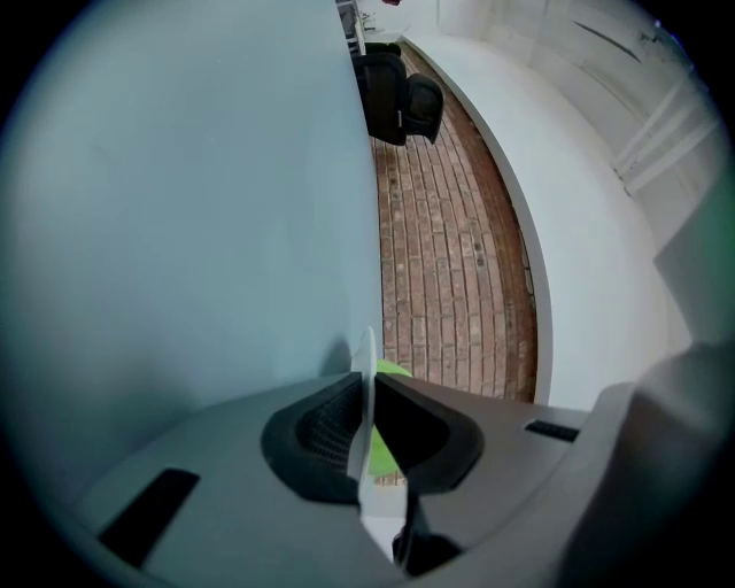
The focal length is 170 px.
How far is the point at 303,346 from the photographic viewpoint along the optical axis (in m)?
0.12

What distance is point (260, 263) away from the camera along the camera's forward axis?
80 millimetres

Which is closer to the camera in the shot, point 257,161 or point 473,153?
point 257,161

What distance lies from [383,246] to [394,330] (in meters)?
0.35

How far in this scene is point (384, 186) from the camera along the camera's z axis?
0.77 m

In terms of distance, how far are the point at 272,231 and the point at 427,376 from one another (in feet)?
2.28

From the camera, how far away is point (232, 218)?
2.40 inches

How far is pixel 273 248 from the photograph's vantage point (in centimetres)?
9.1

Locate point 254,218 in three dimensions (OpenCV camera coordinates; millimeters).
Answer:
(-57, -36, 74)

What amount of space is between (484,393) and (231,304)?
82.8cm

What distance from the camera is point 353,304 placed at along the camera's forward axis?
26.8cm

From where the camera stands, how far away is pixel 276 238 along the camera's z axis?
0.09 meters

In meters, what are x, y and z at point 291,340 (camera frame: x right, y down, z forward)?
(-0.049, 0.032, 0.104)

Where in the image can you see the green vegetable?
(388, 366)

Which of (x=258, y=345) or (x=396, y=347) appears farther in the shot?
(x=396, y=347)

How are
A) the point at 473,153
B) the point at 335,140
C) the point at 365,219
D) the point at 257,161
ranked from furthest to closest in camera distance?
the point at 473,153
the point at 365,219
the point at 335,140
the point at 257,161

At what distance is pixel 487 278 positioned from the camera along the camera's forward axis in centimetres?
63.4

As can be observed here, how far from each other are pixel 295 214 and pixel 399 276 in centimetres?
60.5
